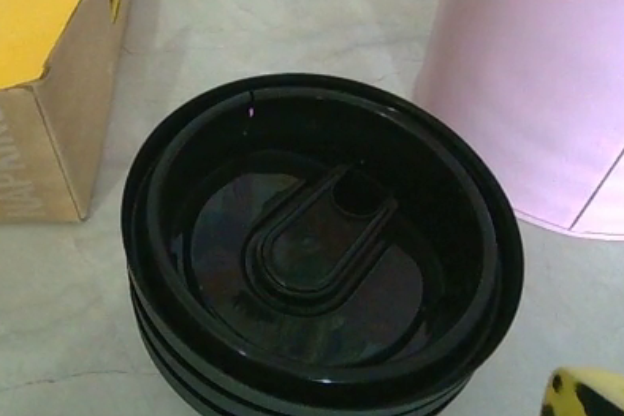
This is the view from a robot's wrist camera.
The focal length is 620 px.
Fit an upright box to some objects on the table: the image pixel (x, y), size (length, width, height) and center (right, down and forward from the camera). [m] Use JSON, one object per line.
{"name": "black plastic lid", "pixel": [325, 236], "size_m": [0.076, 0.075, 0.050], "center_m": [0.000, 0.014, 0.161]}

